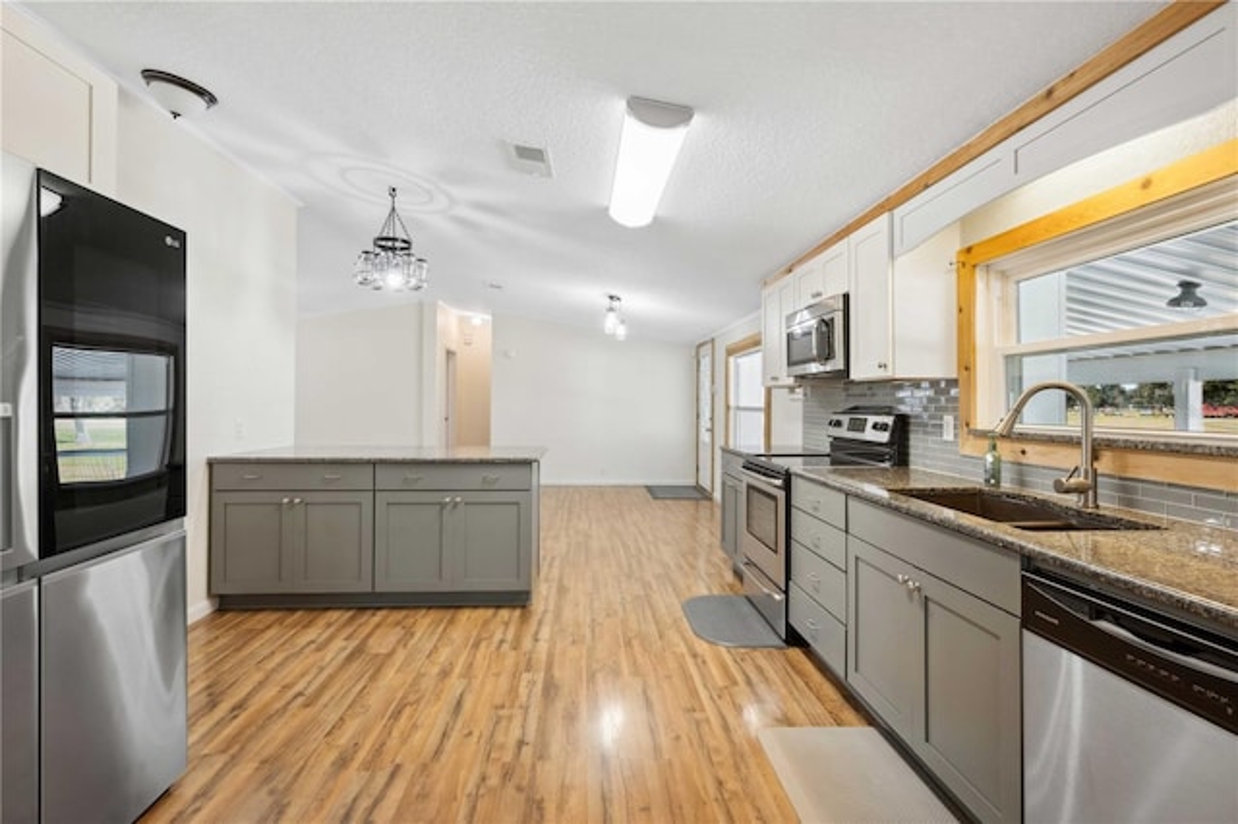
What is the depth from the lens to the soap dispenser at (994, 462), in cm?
204.9
